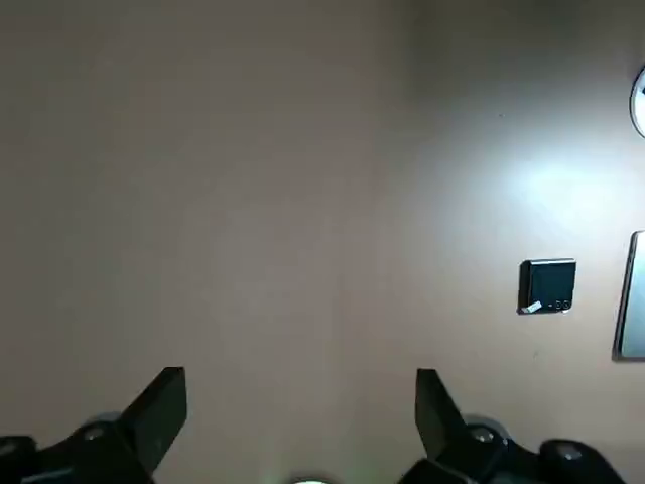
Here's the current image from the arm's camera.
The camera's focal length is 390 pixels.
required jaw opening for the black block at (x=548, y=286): 0.09 m
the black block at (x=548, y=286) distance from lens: 0.63 m
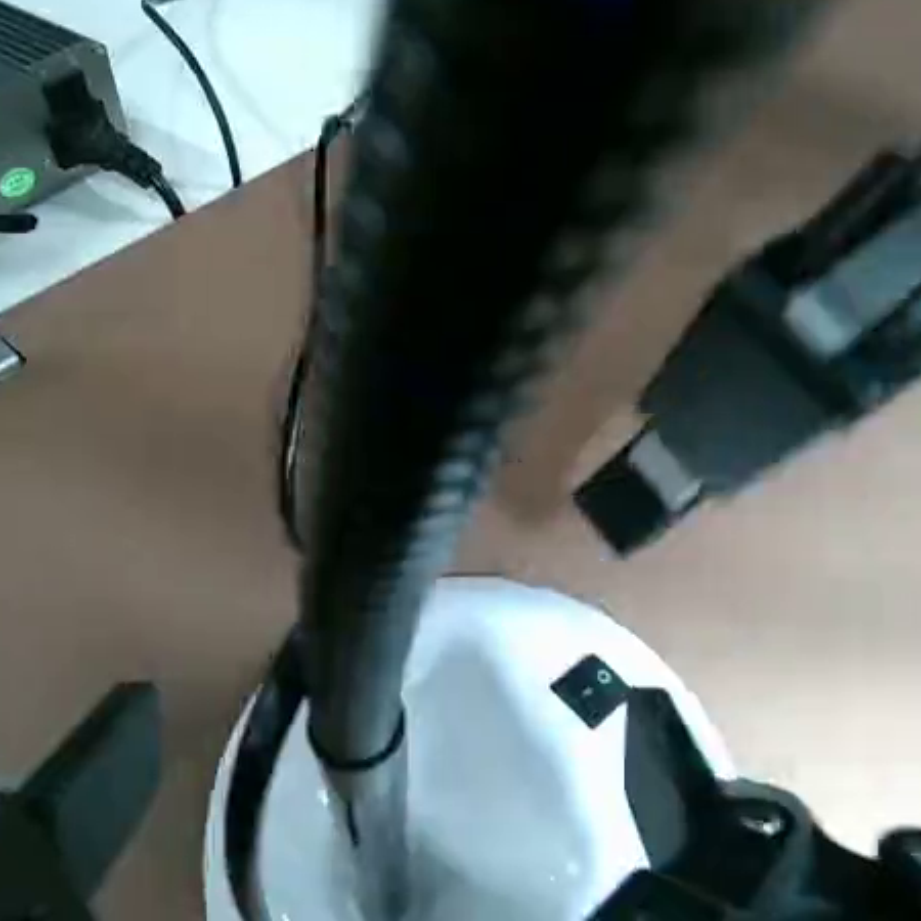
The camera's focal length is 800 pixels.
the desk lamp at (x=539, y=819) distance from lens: 0.20 m
